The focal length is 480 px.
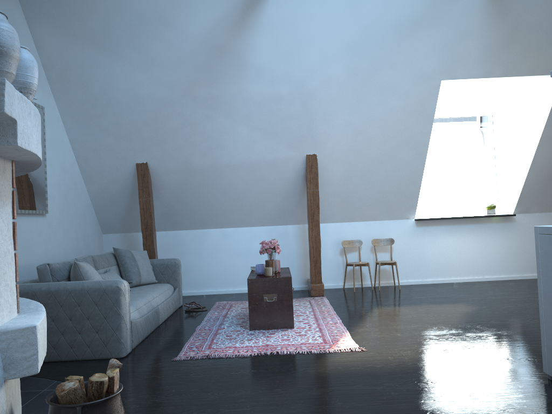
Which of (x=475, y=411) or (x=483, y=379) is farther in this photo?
(x=483, y=379)

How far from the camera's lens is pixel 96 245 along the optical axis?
6.72m

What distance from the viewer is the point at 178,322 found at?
5.10 m

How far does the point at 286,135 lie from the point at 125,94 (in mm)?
1987

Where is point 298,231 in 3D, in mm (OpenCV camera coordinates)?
(327, 359, 6991)

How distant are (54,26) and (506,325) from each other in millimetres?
5389

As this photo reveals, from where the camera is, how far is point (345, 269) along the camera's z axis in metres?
6.81

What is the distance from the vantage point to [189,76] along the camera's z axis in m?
5.51

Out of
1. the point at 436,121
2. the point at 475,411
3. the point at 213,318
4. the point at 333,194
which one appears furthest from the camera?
the point at 436,121

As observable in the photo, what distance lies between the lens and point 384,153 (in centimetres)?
626

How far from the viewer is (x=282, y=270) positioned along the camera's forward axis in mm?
5184

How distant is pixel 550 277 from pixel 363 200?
13.2ft

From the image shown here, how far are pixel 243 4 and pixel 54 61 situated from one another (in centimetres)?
222

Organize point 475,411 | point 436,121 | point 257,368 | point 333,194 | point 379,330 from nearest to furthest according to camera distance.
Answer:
point 475,411
point 257,368
point 379,330
point 333,194
point 436,121

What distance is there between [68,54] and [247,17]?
6.65 feet

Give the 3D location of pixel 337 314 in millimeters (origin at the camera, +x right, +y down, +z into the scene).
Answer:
(660, 1144, 5113)

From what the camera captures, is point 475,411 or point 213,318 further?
point 213,318

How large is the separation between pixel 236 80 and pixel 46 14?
210 cm

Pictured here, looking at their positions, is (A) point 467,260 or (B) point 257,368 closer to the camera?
(B) point 257,368

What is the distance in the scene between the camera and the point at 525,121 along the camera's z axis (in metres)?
6.52

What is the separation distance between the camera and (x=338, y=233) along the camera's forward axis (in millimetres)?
6992

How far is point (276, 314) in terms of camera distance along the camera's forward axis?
4.53 meters

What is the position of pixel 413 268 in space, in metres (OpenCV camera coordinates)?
(2.01, 0.89, 6.98)
